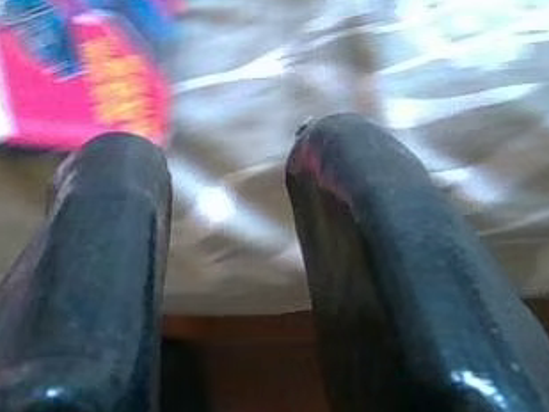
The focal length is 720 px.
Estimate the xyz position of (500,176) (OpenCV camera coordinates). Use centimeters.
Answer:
(7.3, -1.0, 23.7)

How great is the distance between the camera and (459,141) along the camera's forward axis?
0.765 feet

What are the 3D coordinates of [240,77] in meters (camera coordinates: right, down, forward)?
(-0.011, -0.039, 0.218)

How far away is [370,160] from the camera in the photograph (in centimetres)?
7.9

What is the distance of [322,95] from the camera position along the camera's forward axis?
224 mm

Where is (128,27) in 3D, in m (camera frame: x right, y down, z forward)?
(-0.043, -0.053, 0.207)

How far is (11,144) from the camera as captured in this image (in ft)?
0.659

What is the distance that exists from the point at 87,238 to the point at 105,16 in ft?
0.515

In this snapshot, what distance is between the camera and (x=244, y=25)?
21.8cm

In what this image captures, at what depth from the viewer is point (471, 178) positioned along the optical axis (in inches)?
9.28

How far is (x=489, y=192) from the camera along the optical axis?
23.8 centimetres

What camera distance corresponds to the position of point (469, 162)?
9.24 inches

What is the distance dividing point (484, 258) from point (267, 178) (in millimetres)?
157

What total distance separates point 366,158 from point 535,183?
176mm

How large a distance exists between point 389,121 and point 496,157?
3.8cm

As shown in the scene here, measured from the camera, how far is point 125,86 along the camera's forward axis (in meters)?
0.207

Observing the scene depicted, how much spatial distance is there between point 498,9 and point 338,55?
0.055m

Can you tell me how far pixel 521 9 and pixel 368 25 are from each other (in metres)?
0.051
